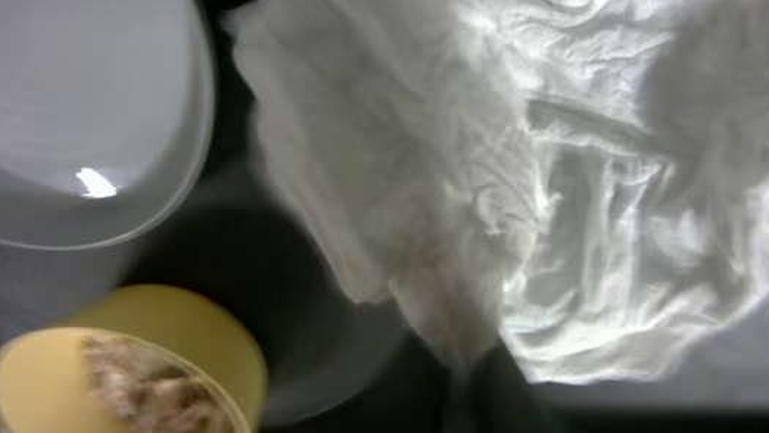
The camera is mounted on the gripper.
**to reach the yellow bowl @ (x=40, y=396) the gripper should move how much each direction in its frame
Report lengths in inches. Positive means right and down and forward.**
(-7.9, 4.9, 3.5)

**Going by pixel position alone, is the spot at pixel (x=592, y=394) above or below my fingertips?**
below

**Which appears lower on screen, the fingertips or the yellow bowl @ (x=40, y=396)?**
the yellow bowl @ (x=40, y=396)

